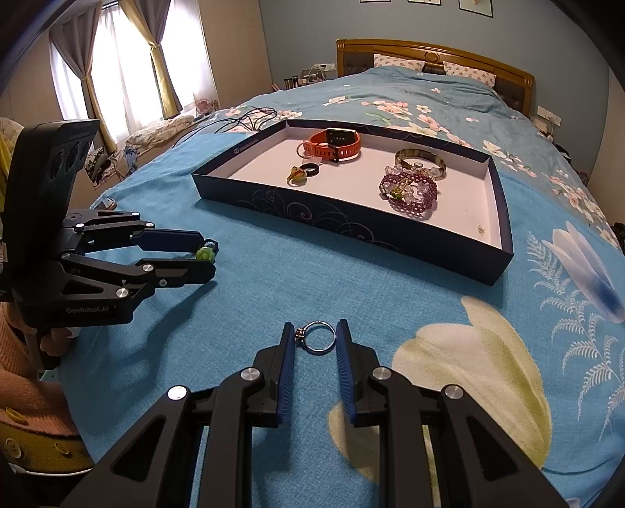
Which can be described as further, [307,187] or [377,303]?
[307,187]

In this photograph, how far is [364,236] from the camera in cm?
16.7

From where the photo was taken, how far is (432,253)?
0.144 meters

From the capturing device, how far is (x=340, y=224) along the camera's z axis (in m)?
0.170

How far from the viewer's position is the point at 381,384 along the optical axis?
0.239ft

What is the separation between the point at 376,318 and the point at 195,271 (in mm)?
119

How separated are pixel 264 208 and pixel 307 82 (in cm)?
253.0

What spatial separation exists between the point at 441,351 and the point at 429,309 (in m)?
0.027

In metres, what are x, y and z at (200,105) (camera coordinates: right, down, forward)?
(-1.198, -1.751, 1.885)

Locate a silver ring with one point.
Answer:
(319, 338)

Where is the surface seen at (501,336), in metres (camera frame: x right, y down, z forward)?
(0.115, 0.040, 0.110)

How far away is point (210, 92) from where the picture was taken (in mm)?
1787

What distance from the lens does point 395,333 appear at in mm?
124

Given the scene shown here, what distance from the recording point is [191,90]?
1.826 meters

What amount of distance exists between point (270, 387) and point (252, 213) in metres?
0.167

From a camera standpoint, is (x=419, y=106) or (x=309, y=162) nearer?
(x=309, y=162)

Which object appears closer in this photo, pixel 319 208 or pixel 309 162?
pixel 319 208

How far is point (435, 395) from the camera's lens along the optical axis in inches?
2.73
